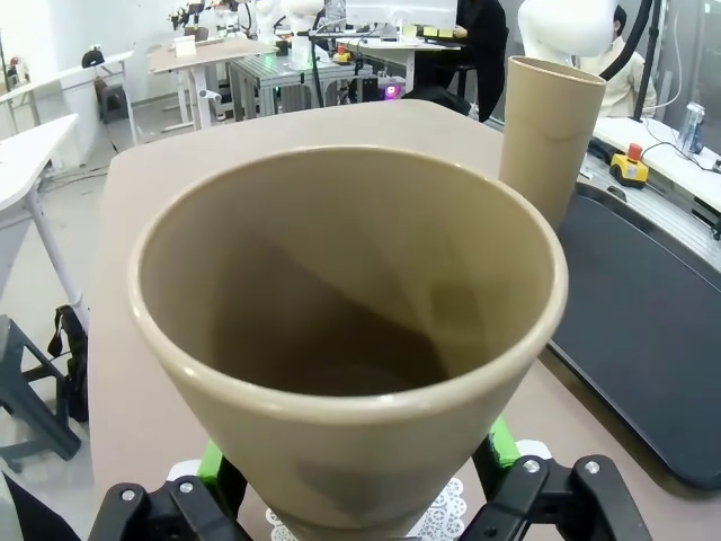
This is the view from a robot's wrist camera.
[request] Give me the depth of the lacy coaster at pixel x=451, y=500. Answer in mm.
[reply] 177 mm
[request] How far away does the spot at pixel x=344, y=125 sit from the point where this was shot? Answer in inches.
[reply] 23.6 in
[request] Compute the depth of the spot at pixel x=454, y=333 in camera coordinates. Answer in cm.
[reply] 12.2 cm
